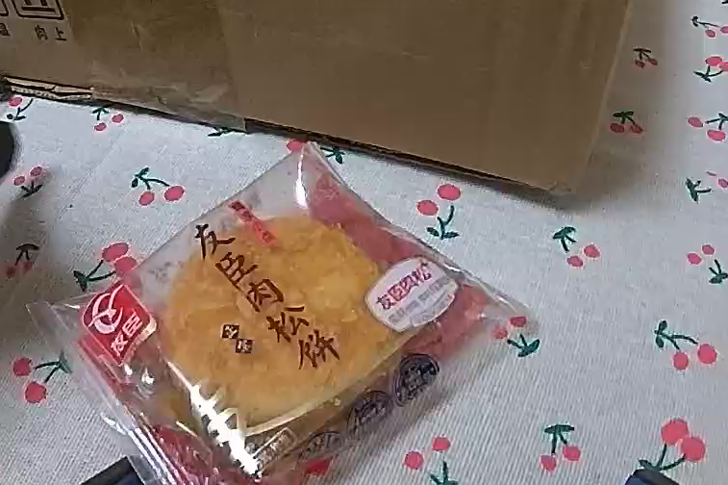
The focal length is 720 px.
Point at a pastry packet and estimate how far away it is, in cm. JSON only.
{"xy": [290, 320], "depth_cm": 15.0}
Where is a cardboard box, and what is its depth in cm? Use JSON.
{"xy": [408, 30], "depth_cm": 15.6}
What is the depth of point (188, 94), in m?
0.197
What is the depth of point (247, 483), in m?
0.137
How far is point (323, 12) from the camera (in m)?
0.158
